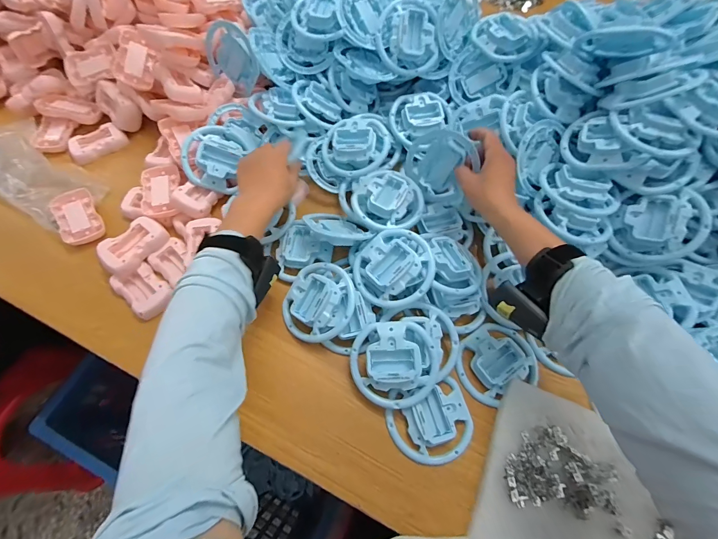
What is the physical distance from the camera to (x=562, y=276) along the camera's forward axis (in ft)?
1.094

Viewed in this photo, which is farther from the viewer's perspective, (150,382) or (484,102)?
(484,102)

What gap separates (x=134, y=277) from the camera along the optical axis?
44.7cm

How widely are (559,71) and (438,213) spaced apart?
0.815 ft

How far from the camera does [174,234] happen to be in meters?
0.487

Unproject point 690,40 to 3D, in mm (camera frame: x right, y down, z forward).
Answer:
(451, -312, 460)

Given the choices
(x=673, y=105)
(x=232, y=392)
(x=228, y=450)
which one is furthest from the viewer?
(x=673, y=105)

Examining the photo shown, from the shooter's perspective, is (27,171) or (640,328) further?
(27,171)

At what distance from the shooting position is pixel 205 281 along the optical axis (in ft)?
0.964

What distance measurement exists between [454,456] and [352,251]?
0.286m

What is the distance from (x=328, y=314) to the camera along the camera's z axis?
41.5cm

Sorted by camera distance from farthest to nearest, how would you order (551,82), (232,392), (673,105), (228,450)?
(551,82), (673,105), (232,392), (228,450)

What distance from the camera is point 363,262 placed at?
45.1 centimetres

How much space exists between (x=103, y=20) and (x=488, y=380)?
31.14 inches

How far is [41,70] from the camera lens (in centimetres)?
59.5

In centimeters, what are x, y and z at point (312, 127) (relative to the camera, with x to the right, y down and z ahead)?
(-7.7, -23.1, 53.6)

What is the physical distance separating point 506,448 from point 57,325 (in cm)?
58.0

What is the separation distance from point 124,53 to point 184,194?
265mm

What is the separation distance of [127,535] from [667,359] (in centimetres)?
36.4

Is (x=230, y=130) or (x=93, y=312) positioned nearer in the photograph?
(x=93, y=312)

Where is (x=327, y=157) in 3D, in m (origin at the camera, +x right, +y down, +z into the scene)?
(-0.050, -0.175, 0.513)

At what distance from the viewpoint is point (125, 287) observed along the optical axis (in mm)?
440

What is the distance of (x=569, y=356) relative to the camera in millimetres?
315
